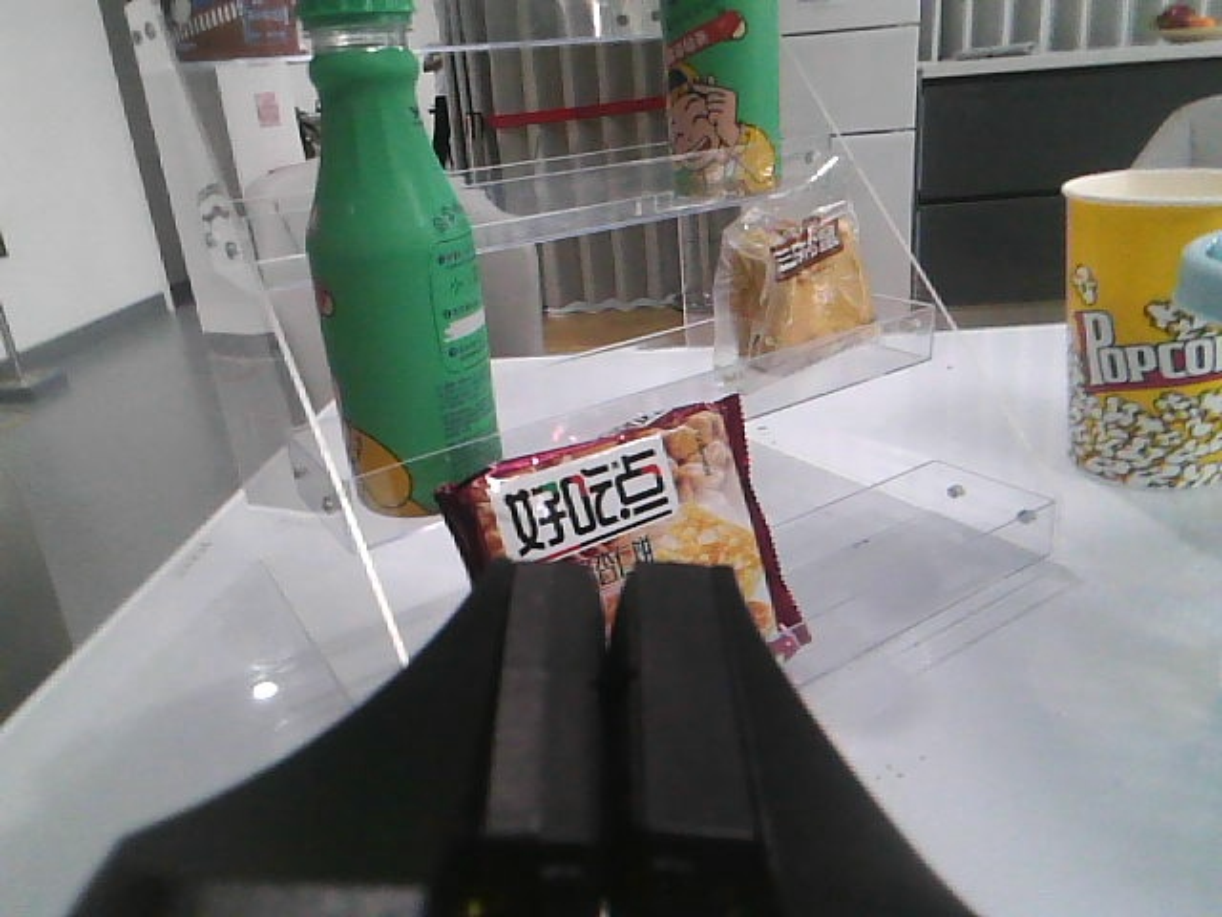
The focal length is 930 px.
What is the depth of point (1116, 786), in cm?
35.2
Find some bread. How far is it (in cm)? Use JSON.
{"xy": [793, 281], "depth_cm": 48.1}
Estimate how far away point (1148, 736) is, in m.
0.376
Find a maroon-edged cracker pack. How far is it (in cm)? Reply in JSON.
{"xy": [631, 507], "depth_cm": 38.0}
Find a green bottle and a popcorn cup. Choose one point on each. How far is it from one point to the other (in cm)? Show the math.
Green bottle: at (398, 287), depth ≈ 35.7 cm
Popcorn cup: at (1144, 325), depth ≈ 53.0 cm
Offset across the image ≈ 38.0 cm
Depth offset = 53.0 - 35.7 = 17.3 cm
Distance = √(offset across the image² + depth offset²) = √(38.0² + 17.3²) = 41.8 cm
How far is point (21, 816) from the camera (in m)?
0.390
